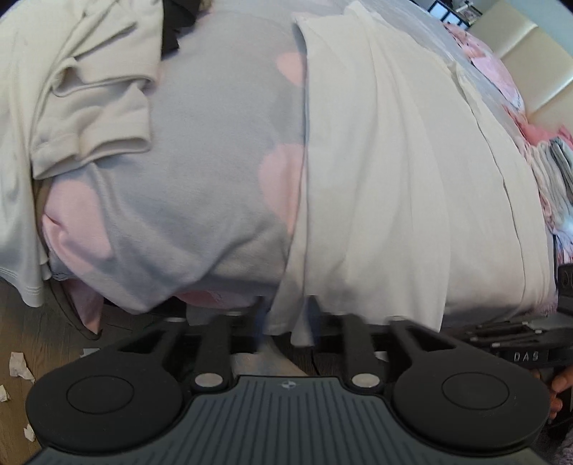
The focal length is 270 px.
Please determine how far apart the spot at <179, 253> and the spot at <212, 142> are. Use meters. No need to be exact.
0.07 meters.

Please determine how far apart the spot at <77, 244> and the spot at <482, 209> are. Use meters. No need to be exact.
0.37 meters.

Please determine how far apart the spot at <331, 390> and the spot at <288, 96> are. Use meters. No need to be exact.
0.21 meters.

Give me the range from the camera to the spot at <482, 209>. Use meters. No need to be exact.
0.25 meters.

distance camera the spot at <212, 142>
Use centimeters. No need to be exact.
16 centimeters.

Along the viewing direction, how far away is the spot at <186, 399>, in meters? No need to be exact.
0.05 meters.

